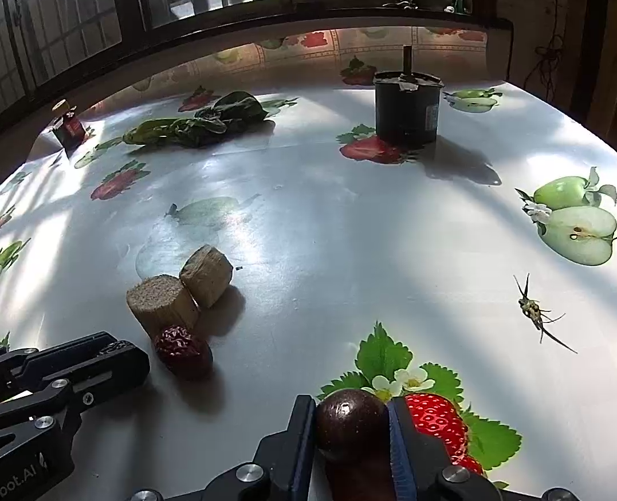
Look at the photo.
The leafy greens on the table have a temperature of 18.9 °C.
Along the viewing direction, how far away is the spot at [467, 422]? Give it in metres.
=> 0.111 m.
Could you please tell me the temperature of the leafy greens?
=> 18.9 °C
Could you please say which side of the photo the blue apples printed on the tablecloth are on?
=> Right side, but those apples are green
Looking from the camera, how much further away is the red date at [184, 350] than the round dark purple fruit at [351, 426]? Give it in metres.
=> 0.039 m.
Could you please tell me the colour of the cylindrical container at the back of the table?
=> Black
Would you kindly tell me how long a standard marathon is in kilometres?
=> About 42.2 kilometres
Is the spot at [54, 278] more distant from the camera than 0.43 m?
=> Nope.
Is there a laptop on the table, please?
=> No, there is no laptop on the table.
